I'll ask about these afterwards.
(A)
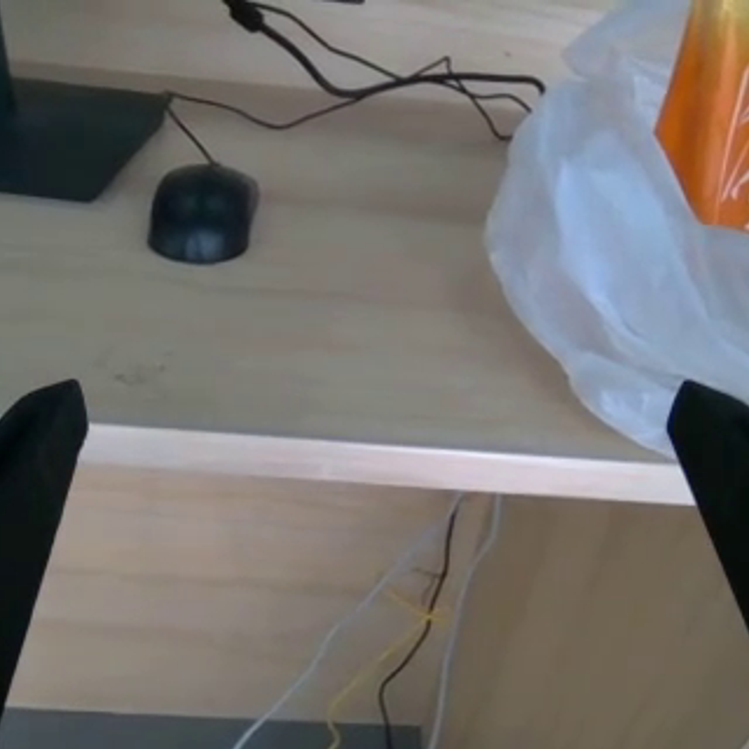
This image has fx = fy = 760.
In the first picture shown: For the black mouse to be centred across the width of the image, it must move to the right.
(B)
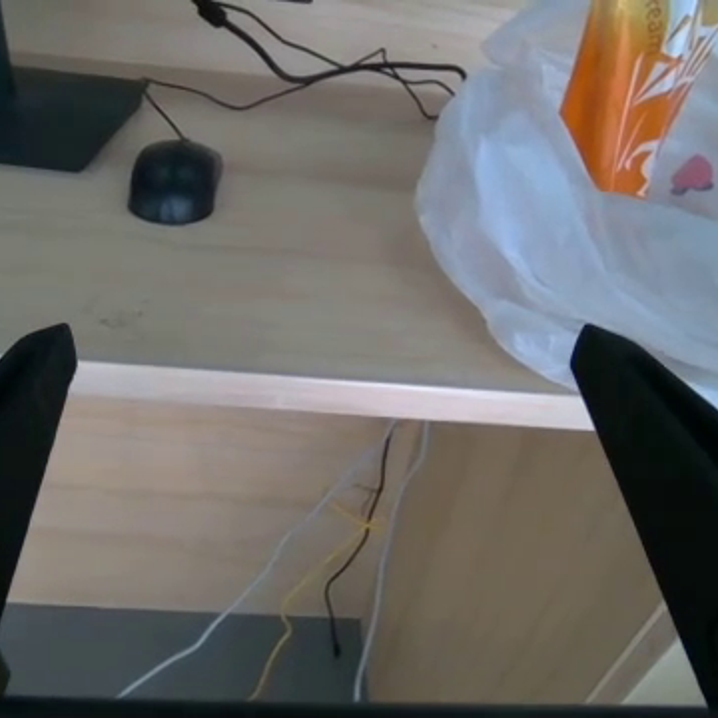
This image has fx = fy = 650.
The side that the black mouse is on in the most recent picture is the left.
